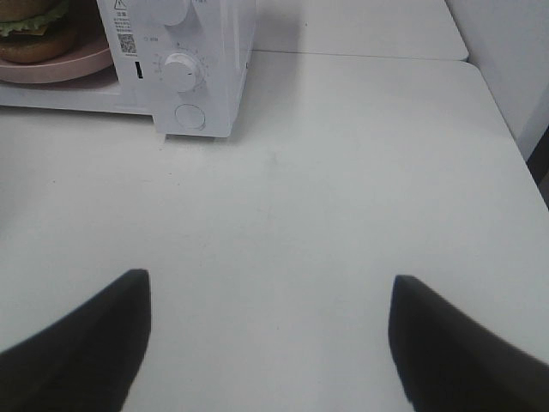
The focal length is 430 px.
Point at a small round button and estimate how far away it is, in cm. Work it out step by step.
Position in the image: (191, 118)
Opposite edges: (176, 117), (204, 117)
Apparent size = 204 - 176 = 28 px
Physical size ≈ 3.3 cm
Distance from the camera = focal length * physical size / apparent size = 430 * 3.3 / 28 = 50.7 cm
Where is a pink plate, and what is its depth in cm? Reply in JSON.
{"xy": [88, 57], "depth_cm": 50.8}
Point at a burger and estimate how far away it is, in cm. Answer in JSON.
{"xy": [37, 32], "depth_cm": 51.1}
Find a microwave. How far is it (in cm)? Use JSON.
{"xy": [176, 57], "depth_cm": 43.4}
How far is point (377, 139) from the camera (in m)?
0.54
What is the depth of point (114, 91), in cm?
51.6
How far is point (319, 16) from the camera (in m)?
0.76
